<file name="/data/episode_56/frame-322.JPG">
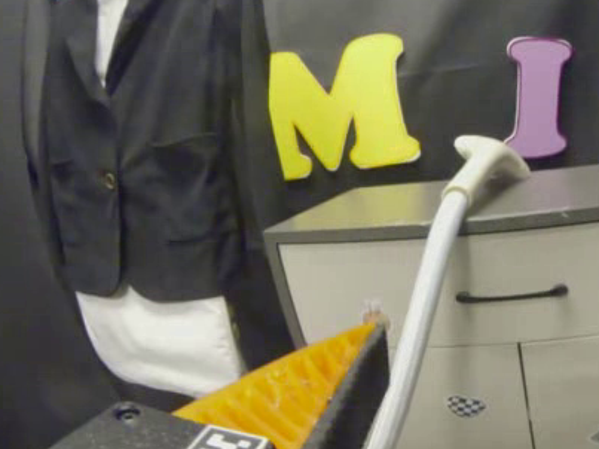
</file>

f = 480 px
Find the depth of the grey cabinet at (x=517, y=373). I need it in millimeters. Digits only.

468

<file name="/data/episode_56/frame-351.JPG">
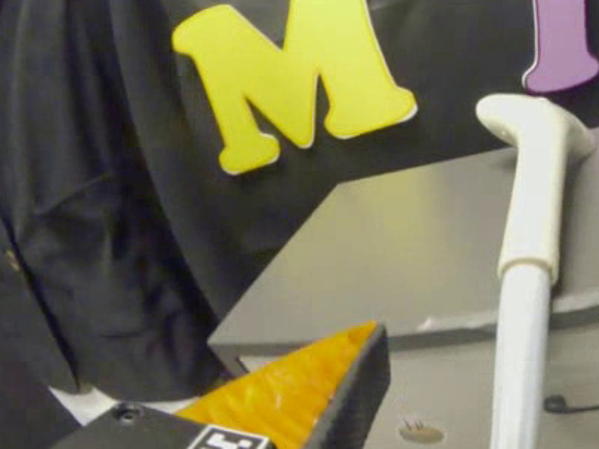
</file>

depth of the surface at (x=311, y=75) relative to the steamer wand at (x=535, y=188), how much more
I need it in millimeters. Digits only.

464

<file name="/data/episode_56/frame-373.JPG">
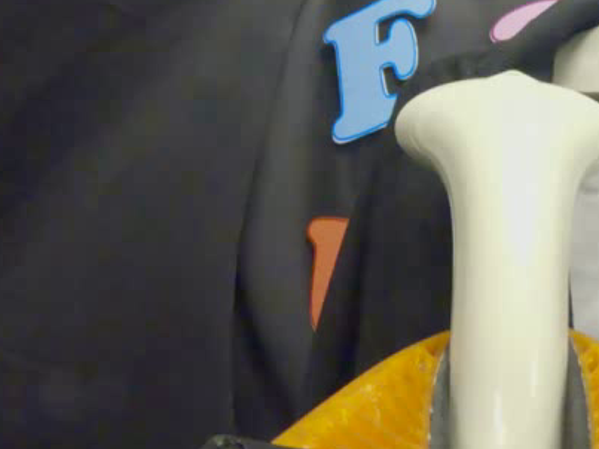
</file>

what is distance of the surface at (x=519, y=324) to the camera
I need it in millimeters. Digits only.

108

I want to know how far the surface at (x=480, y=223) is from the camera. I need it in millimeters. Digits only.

127

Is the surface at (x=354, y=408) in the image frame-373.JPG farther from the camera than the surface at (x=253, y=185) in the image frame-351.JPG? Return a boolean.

false

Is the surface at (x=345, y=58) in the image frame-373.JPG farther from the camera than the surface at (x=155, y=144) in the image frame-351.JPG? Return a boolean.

true

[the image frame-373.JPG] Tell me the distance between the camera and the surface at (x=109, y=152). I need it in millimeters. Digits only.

751

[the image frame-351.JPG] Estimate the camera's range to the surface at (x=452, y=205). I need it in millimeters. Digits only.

392

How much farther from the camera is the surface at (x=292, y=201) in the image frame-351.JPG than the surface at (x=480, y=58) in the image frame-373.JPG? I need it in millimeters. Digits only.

520

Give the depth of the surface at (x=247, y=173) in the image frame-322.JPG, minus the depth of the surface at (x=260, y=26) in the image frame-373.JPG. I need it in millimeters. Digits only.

-305

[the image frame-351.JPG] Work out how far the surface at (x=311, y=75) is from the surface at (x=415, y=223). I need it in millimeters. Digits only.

425

